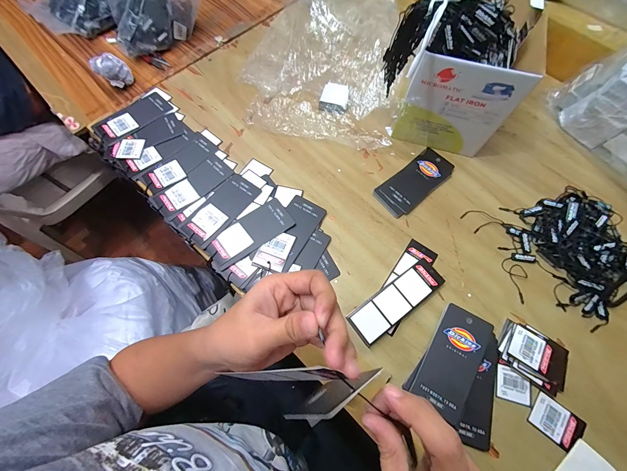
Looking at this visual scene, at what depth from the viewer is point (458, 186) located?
0.390 metres

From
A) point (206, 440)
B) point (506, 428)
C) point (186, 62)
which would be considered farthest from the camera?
point (186, 62)

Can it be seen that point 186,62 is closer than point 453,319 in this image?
No

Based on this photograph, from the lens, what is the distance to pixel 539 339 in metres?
0.303

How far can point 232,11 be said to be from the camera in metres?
0.539

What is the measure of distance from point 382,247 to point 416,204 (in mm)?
78

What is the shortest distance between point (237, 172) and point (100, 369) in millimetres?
271

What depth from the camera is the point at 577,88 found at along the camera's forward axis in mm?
407

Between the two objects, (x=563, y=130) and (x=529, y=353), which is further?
(x=563, y=130)

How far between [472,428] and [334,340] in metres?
0.224

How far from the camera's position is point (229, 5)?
1.786ft

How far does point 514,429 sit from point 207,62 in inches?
25.94

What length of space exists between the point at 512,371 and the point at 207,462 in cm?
31.8

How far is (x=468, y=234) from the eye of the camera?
36.3 centimetres

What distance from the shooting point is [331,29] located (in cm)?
38.5

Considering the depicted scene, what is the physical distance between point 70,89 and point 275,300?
558mm

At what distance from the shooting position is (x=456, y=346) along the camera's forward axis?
29.1 centimetres

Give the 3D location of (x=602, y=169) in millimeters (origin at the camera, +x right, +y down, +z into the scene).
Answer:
(425, -97, 403)

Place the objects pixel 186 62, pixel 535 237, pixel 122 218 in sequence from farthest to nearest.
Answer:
pixel 122 218, pixel 186 62, pixel 535 237

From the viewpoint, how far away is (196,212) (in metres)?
0.359

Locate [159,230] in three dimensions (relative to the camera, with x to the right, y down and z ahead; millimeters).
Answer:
(-730, -23, 1301)

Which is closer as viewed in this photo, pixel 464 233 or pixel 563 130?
pixel 464 233

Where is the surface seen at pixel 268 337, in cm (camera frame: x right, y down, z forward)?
(-2.9, 6.6, 17.7)
